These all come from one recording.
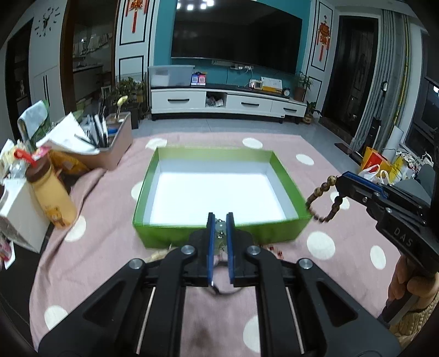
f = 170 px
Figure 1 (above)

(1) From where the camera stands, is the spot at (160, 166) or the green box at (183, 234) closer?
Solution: the green box at (183, 234)
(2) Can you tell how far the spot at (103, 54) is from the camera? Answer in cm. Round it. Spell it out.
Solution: two hundred thirty centimetres
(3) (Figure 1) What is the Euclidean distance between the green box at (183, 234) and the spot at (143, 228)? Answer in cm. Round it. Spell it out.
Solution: six centimetres
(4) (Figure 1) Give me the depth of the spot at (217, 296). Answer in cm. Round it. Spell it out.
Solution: twenty centimetres
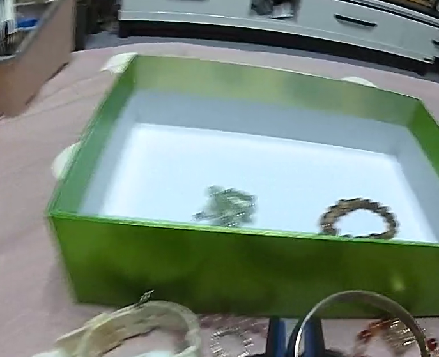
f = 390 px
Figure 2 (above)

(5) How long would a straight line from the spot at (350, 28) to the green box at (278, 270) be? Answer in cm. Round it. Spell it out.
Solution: one hundred ninety-three centimetres
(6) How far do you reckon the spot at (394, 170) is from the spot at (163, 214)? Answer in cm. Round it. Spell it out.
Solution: twenty-three centimetres
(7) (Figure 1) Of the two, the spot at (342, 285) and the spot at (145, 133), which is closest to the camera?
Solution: the spot at (342, 285)
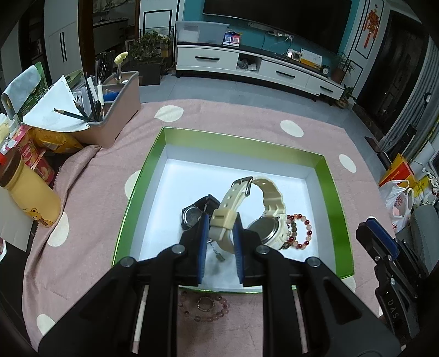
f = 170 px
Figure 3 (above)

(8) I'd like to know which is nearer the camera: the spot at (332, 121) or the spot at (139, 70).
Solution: the spot at (139, 70)
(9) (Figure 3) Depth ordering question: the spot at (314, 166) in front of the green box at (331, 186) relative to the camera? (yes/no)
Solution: no
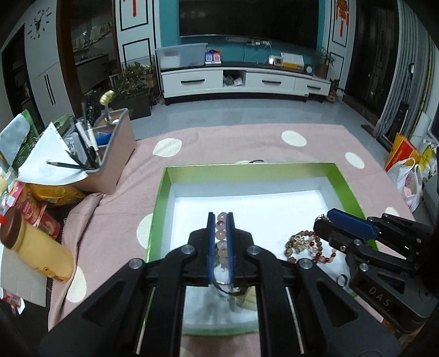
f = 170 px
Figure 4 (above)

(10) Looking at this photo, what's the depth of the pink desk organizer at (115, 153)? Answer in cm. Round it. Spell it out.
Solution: twenty-nine centimetres
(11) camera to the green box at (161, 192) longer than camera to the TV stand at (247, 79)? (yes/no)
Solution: no
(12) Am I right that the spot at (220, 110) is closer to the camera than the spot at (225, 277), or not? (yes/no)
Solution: no
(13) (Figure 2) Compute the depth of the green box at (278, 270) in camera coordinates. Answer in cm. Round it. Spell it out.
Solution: twenty centimetres
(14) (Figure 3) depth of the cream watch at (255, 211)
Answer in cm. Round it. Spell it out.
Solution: twenty-six centimetres
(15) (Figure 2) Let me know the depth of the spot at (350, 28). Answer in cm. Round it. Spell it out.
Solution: one hundred eighty-three centimetres
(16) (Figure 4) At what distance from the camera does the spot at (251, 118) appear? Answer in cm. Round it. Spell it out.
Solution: one hundred forty-two centimetres
